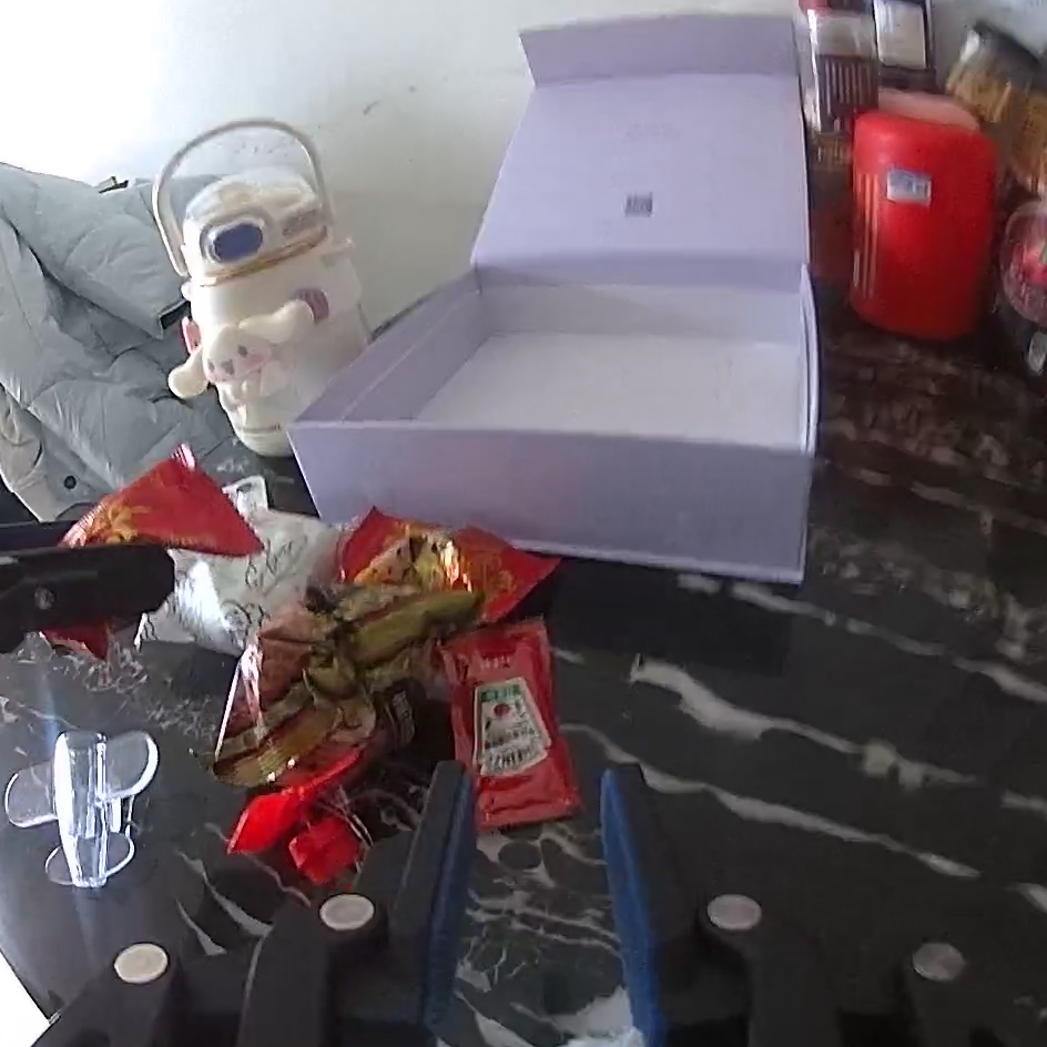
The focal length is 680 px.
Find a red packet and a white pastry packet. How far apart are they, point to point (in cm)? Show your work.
Red packet: at (500, 670), depth ~ 23.3 cm
White pastry packet: at (223, 600), depth ~ 23.5 cm
Difference in the image plane ~ 10.7 cm
Depth difference = 23.5 - 23.3 = 0.2 cm
Straight-line distance = sqrt(difference in the image plane**2 + depth difference**2) = sqrt(10.7**2 + 0.2**2) = 10.7 cm
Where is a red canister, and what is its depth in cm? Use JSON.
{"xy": [926, 180], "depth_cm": 30.8}
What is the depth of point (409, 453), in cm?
27.1
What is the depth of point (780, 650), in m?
0.23
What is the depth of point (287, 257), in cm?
30.0
